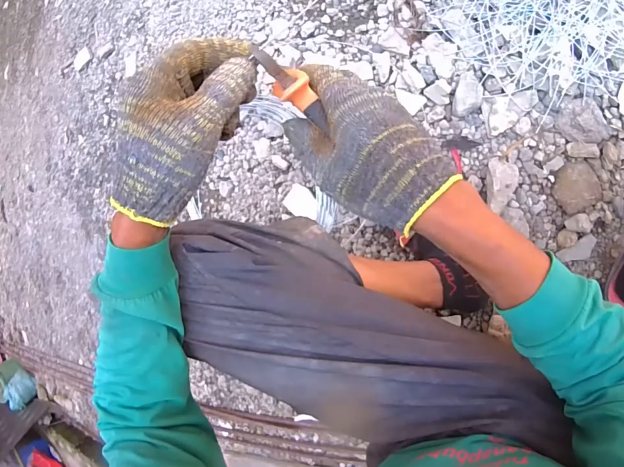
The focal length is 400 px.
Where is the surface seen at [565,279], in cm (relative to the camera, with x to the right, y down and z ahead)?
(19.2, 3.2, 25.7)

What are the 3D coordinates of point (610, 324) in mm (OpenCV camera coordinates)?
(233, 68, 241)

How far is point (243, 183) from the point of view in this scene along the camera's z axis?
2.857 ft

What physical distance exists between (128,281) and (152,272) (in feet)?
0.07

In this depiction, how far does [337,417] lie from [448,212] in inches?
10.97

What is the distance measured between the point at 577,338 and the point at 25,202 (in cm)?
223.0

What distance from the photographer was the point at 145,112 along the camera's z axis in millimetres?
236

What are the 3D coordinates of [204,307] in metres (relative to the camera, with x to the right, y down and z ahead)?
(-0.098, 0.068, 0.354)

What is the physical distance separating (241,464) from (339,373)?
2.820 ft

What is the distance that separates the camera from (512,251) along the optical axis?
0.830ft

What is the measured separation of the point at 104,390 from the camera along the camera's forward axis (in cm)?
30.9

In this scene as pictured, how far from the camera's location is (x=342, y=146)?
0.27m

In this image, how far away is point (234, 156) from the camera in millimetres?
871

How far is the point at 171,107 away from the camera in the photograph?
0.792 ft

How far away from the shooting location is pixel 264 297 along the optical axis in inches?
14.44

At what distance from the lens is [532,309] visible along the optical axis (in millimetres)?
260
